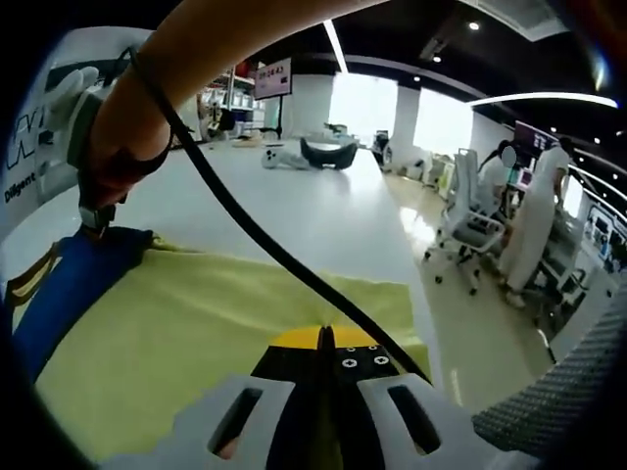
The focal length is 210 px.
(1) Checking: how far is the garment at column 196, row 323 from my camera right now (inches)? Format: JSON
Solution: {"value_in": 4.3}
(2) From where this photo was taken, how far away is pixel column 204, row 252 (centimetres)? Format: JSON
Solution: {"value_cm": 17.4}
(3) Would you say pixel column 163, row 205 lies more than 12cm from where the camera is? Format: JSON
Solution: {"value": true}
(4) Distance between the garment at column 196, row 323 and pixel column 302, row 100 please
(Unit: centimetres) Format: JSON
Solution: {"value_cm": 594.8}
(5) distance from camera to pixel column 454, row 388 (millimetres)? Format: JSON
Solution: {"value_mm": 689}
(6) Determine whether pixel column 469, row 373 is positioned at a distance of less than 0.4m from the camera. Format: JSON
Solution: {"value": false}
